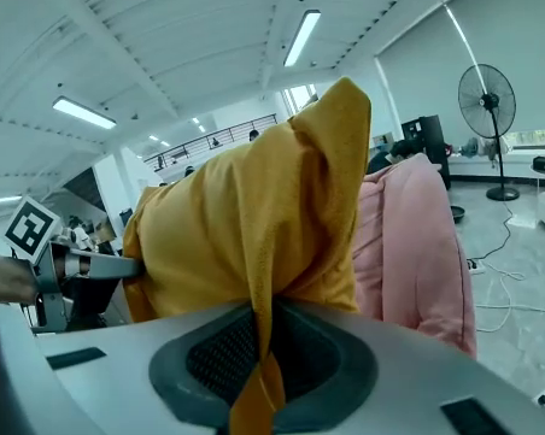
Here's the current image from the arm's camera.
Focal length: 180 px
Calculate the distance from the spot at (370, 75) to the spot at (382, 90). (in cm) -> ~44.0 cm
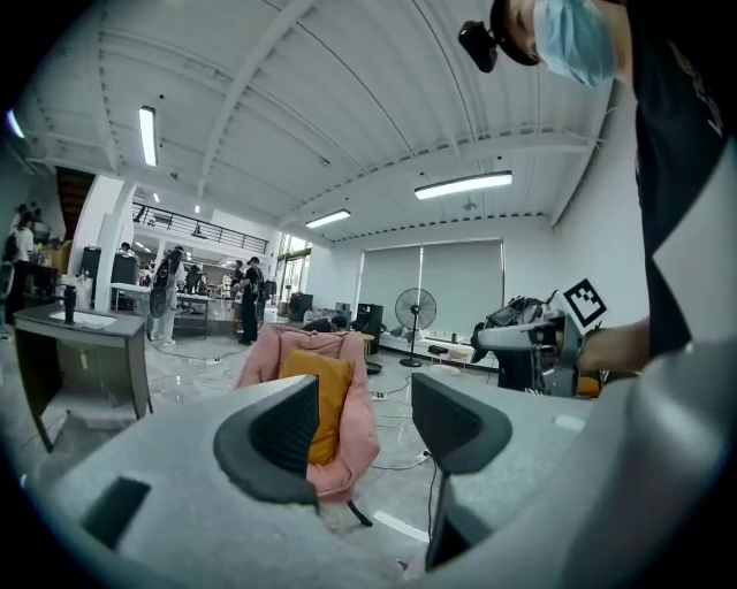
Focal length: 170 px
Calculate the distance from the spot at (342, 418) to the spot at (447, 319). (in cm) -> ~342.3 cm
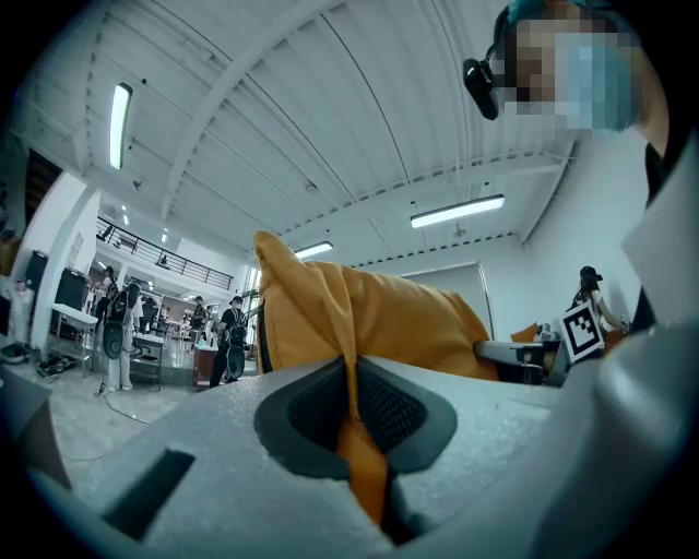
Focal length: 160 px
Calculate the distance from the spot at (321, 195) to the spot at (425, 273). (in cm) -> ~279.3 cm
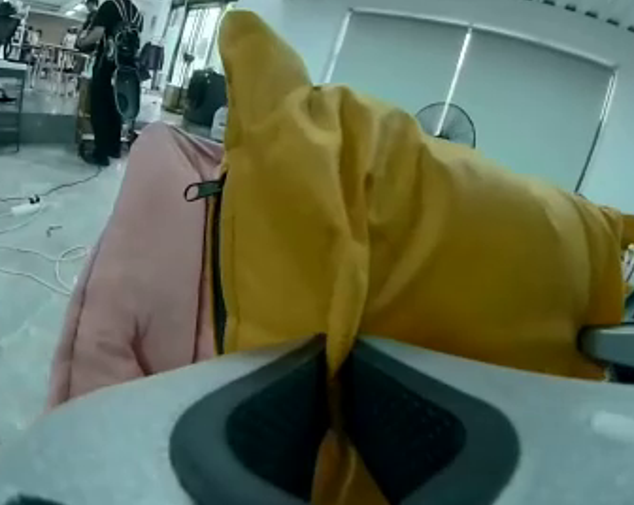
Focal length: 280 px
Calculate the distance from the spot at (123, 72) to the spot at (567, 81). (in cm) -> ~448.3 cm
